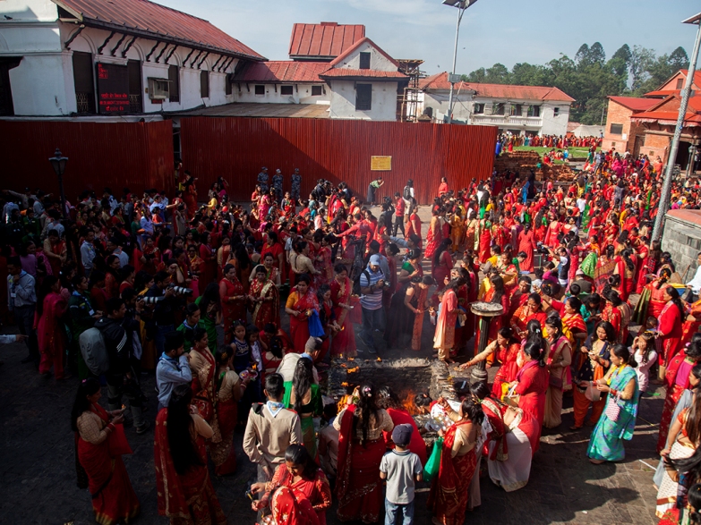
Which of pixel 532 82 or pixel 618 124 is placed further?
pixel 532 82

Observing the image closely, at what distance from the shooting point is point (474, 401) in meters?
4.19

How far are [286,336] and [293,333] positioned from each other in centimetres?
22

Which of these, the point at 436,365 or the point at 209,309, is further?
the point at 436,365

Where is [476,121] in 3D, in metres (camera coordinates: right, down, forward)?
(11.59, -13.01, 45.95)

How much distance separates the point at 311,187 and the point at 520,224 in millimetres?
9942

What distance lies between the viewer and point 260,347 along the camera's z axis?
577 centimetres

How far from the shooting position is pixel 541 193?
50.1ft

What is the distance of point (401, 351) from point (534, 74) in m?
80.9

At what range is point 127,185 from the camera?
1601 cm

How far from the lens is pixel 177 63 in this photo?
22456 millimetres

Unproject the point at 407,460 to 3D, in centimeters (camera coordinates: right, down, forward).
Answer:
(45, 155, 390)

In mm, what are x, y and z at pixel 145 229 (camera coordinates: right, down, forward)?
(-4381, -707, 10565)

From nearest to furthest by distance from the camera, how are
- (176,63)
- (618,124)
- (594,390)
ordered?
1. (594,390)
2. (176,63)
3. (618,124)

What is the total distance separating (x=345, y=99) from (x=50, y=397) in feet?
68.0

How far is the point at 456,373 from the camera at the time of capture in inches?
285

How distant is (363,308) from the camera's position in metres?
7.65

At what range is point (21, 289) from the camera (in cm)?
700

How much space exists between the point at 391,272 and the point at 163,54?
17725mm

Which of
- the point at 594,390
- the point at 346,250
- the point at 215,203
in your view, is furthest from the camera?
the point at 215,203

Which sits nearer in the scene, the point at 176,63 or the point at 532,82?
the point at 176,63

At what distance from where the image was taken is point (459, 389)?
175 inches

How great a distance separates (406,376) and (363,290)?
4.66 feet
